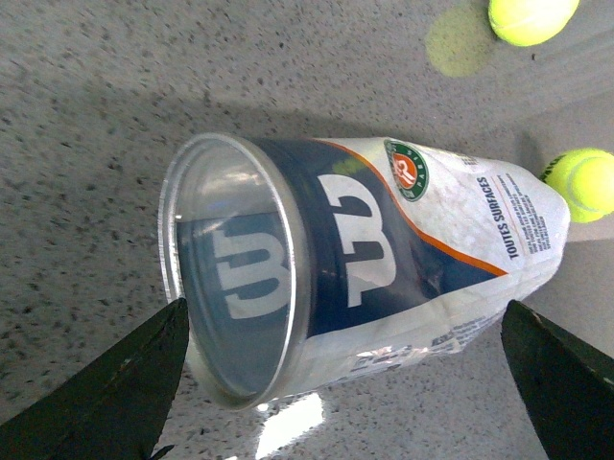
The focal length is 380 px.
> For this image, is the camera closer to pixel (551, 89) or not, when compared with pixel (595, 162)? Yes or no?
no
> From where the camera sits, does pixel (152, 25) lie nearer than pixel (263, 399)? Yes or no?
no
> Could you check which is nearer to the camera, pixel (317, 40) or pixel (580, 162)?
pixel (317, 40)
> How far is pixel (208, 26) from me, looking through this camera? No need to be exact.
approximately 16 centimetres
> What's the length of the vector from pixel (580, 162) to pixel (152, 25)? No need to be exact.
approximately 35 centimetres
